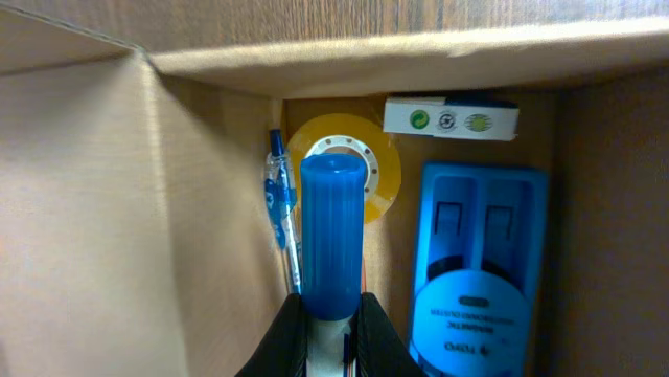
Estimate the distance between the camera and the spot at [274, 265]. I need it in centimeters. 16.2 cm
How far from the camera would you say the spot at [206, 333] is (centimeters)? 11.0 cm
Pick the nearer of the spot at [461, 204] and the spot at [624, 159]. The spot at [624, 159]
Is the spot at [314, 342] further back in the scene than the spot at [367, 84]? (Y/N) N
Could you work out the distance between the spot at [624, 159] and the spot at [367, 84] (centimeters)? 8.7 cm
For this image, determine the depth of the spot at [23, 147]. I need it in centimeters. 10.9 cm
